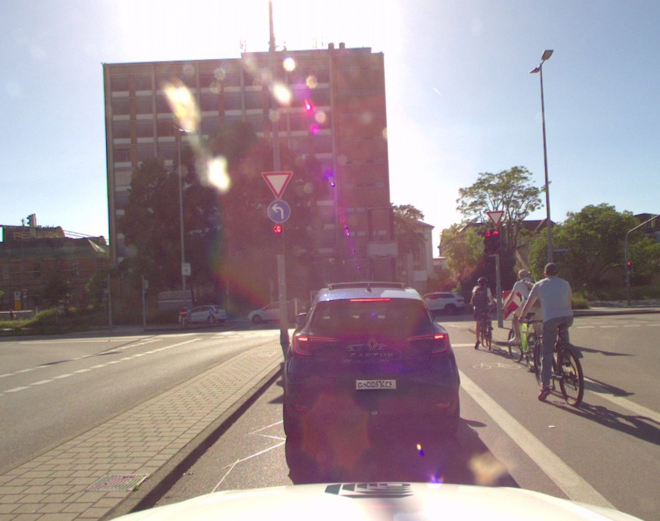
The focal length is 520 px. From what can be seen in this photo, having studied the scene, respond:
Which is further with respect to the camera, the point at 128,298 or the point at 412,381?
the point at 128,298

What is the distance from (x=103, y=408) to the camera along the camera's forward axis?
282 inches

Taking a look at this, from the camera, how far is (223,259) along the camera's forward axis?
168 feet

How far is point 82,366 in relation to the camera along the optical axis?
499 inches

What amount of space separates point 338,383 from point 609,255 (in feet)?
135

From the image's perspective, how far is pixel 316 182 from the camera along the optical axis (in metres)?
56.3

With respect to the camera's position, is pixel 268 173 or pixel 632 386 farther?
pixel 268 173

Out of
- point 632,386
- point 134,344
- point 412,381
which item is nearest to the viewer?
point 412,381

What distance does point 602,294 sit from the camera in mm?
43917

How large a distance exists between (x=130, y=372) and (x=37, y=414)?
11.9 feet

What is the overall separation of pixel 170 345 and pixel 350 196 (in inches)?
2547

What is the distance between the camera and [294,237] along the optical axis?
5516 centimetres

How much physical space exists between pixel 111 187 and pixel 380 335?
84.7 metres

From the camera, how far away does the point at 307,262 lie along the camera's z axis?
65479 mm

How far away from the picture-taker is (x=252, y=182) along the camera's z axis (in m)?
59.0

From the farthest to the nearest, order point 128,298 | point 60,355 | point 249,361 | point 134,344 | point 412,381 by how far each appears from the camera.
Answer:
1. point 128,298
2. point 134,344
3. point 60,355
4. point 249,361
5. point 412,381

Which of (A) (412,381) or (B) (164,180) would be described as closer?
(A) (412,381)

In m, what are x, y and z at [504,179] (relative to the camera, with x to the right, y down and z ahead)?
(23.38, -10.64, 69.14)

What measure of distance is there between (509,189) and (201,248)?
3929 centimetres

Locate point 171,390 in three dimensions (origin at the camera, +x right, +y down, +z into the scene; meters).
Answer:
(-2.26, 1.86, 7.59)

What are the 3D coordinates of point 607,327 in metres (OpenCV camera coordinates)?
(8.67, 2.07, 15.76)

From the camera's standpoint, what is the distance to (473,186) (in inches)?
2615

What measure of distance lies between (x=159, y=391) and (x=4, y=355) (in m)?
13.0
